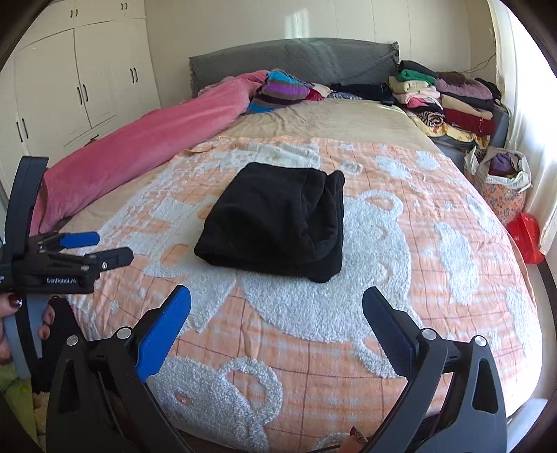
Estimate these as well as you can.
> Which is at less depth: the black garment at <275, 221> or the grey headboard at <296, 59>?
A: the black garment B: the grey headboard
A
> In this picture, how far from the camera is the point at <197, 386>?
A: 370 mm B: 180 mm
B
> How far away from the viewer does the point at <410, 229> sit?
A: 324 mm B: 166 mm C: 85 mm
A
> The point at <245, 137> and the point at <211, 287>: which one is nearer to the camera?
A: the point at <245, 137> B: the point at <211, 287>
B
> How much more remote from the camera is the point at <275, 265> than the point at <287, 311>?
A: 22 mm B: 37 mm
B
> How far away does the point at <430, 300> sit from the point where this was shot?
A: 490 mm B: 147 mm C: 328 mm D: 219 mm
D
> If you measured straight from the grey headboard at <296, 59> to the point at <211, 287> with a ruler, what would you get?
A: 682 mm B: 2121 mm C: 387 mm D: 1203 mm
B
